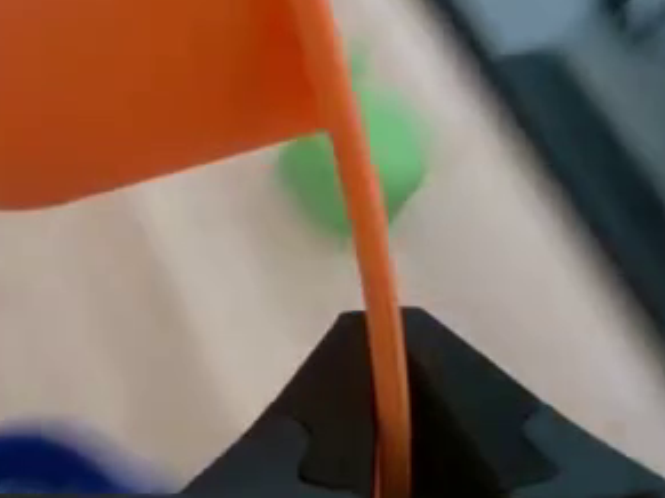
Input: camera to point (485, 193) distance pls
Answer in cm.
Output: Around 51.7 cm.
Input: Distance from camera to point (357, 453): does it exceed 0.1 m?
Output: No.
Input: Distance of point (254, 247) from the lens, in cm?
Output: It's about 40.4 cm away.
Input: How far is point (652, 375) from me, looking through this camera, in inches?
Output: 19.8 in.
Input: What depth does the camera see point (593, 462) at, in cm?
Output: About 6.5 cm from the camera.
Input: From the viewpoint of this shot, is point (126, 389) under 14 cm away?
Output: No.
